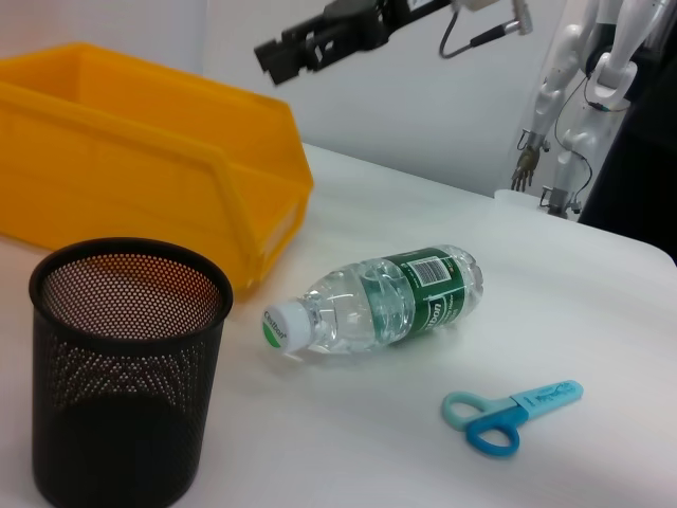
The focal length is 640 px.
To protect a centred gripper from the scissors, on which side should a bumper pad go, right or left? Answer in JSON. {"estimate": "right"}
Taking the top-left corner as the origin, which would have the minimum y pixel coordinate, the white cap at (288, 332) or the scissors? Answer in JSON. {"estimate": "the white cap"}
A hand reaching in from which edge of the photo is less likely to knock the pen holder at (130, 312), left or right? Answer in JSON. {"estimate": "right"}
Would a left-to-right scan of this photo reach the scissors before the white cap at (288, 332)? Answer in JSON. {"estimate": "no"}
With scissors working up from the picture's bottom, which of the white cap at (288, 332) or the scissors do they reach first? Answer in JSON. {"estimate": "the scissors"}
